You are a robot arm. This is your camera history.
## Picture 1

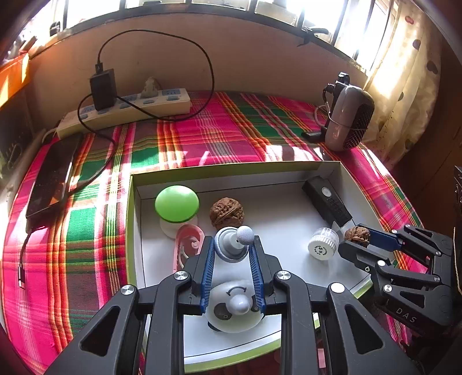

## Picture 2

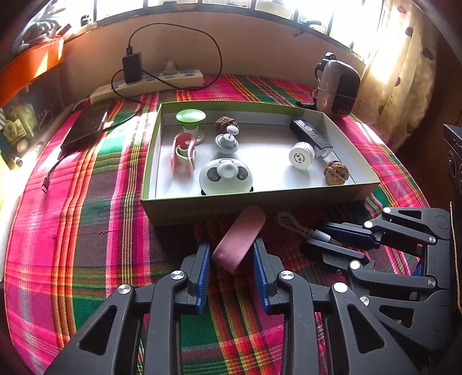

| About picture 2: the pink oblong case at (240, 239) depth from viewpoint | 4 inches |
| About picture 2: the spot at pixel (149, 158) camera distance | 5 inches |
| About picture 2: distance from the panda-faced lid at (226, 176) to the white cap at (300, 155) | 4 inches |
